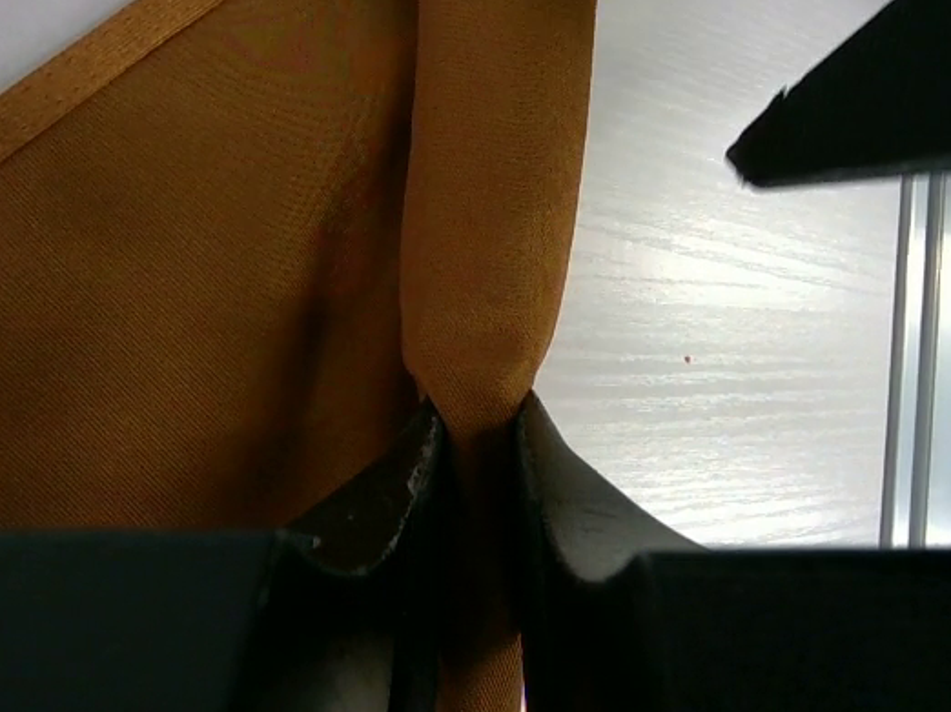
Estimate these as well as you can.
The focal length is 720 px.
Relative to the gripper, how far over to the left or right is the cloth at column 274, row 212? I need it in m. Number only. Count right as positive.
-0.04

fingertips to the cloth, forward component along the approach axis only? I need it in m. Number only.
0.02

